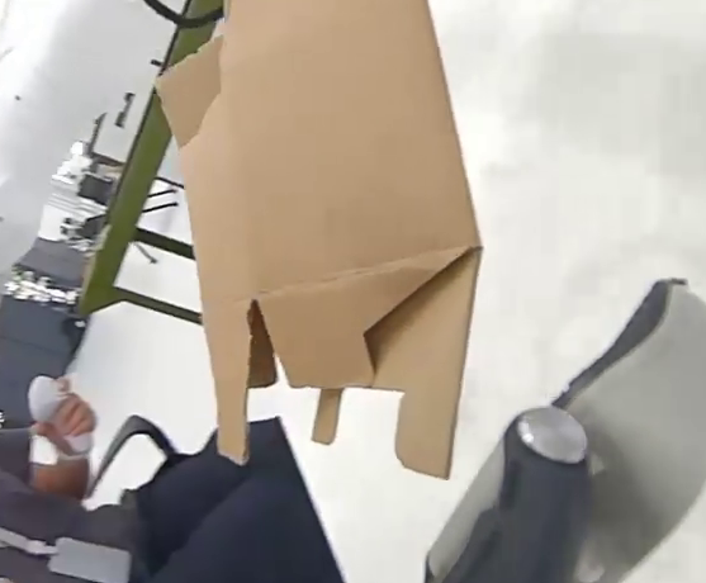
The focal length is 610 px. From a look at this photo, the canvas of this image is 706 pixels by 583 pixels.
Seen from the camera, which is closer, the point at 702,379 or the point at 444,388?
the point at 702,379

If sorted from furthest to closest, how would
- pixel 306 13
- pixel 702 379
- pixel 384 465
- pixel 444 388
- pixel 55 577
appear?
pixel 55 577 > pixel 384 465 > pixel 306 13 > pixel 444 388 > pixel 702 379

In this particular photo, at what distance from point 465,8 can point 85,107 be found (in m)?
0.324

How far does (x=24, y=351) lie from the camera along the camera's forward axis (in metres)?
4.093

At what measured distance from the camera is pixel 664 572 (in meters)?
0.267

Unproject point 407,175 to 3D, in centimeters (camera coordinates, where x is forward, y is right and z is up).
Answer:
(17.2, 1.4, 3.3)

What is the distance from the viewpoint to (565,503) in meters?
0.078

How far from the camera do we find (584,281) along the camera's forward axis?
341mm

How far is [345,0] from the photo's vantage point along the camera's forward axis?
18.0 cm

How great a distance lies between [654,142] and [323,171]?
0.699ft

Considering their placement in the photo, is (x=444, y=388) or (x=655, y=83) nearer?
(x=444, y=388)

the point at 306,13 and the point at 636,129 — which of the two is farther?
the point at 636,129

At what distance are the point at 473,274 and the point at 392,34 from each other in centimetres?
7.1

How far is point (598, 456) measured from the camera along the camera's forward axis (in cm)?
8.5

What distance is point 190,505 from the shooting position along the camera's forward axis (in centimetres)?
85.9

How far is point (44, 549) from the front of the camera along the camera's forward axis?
2.580 feet

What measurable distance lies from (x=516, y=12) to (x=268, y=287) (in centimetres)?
35.4

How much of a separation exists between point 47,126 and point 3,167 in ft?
0.178

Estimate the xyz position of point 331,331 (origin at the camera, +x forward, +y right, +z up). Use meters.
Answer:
(0.191, -0.008, -0.012)

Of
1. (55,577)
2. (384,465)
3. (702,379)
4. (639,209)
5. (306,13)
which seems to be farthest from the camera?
(55,577)

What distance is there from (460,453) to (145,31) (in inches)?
13.15

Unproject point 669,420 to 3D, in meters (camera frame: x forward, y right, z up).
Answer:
(0.085, 0.040, -0.016)

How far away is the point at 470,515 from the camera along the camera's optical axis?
0.082 meters
